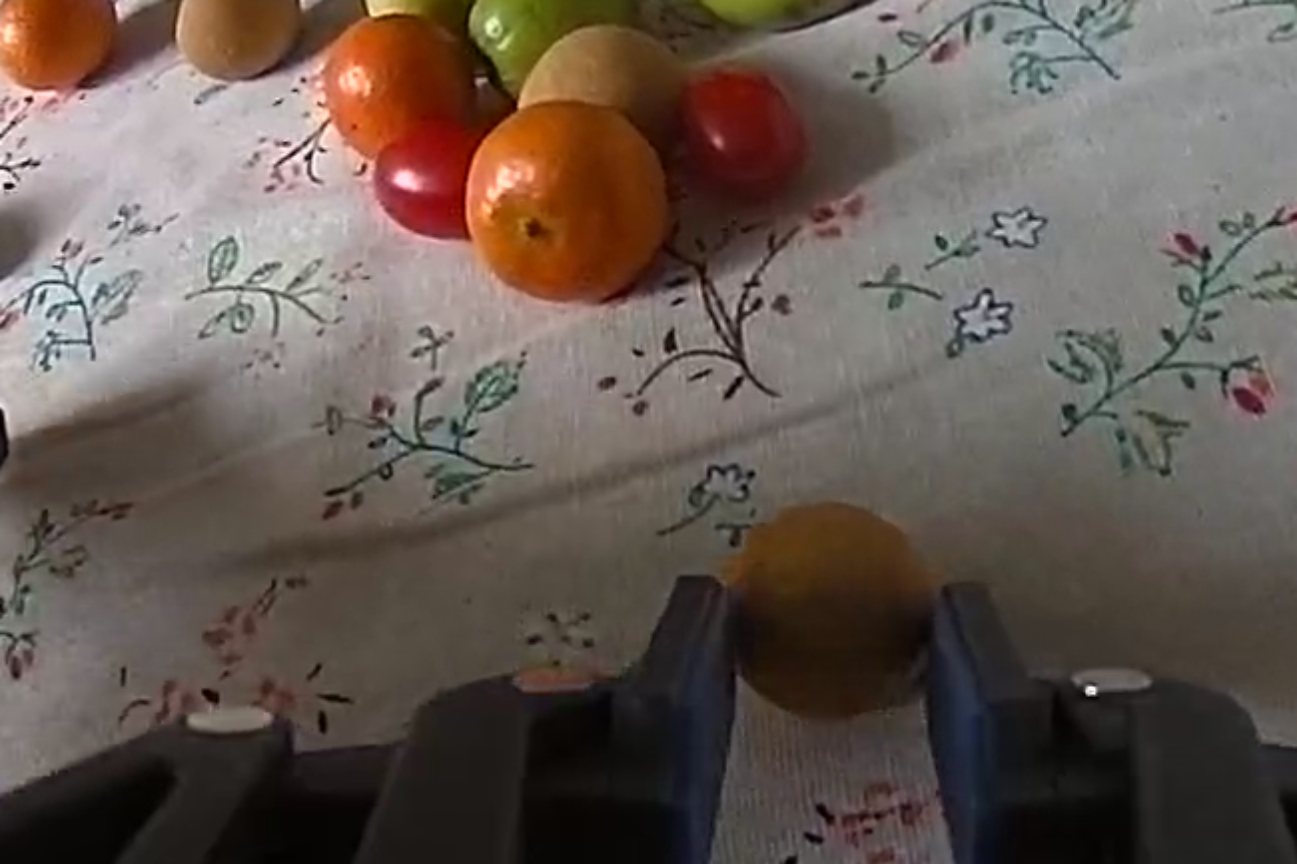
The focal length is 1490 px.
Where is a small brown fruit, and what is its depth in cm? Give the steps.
Position in the image: (833, 605)
Opposite edges: (820, 501), (852, 714)
Size in pixels = sqrt((852 - 820)^2 + (714 - 501)^2) = 215 px
Physical size ≈ 2.2 cm
Distance from the camera = focal length * physical size / size in pixels = 1490 * 2.2 / 215 = 15.2 cm
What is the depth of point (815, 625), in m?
0.14
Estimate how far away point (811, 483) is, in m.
0.21
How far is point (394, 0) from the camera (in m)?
0.29
